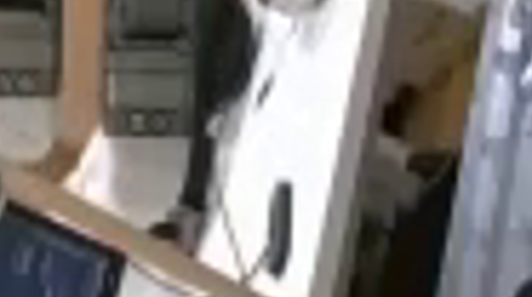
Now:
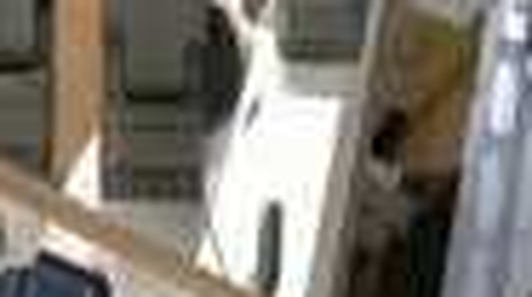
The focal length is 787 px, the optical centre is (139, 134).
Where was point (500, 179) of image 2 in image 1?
[494, 183]
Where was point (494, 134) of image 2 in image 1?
[490, 139]
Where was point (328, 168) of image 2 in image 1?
[337, 152]
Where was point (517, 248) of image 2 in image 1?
[508, 247]
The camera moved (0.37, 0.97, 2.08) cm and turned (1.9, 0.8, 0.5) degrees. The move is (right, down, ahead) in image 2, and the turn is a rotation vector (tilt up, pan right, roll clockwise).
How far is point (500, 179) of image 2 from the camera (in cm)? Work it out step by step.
Match in image 1: (494, 183)
Lens distortion: small, but non-square pixels can throw off triangulation
Depth ≈ 24.8 cm
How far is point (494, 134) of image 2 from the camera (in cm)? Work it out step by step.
Match in image 1: (490, 139)
Lens distortion: small
Corrected for the turn = (490, 139) rotated by (-1.9, -0.8, -0.5) degrees = (477, 162)
Shift in y = 162 − 134 = 28 px
Pixels from centre = 162 − 134 = 28 px
Depth = (focal length × move down − pixels from centre × move ahead) / shift = (787 × 0.97 − 28 × 2.08) / 28 = (763.39 − 58.24) / 28 = 705.15 / 28 = 25.2 cm
